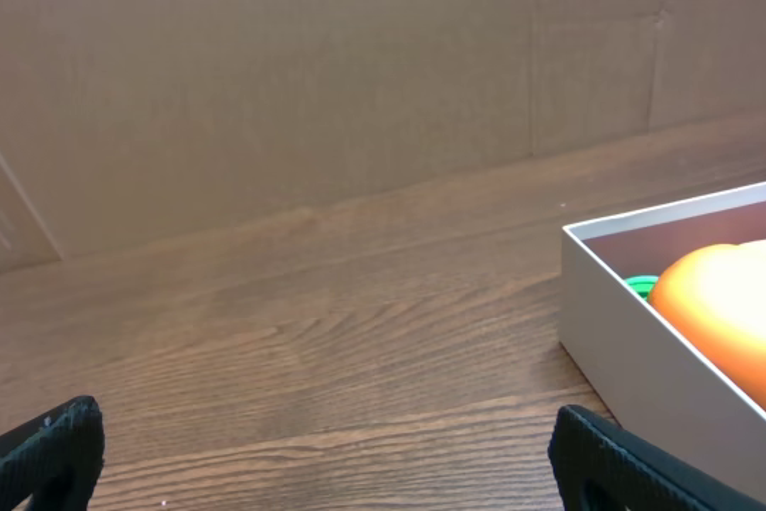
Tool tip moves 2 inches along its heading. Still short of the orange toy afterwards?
Yes.
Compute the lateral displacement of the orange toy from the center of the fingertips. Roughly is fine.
Right by 7 inches.
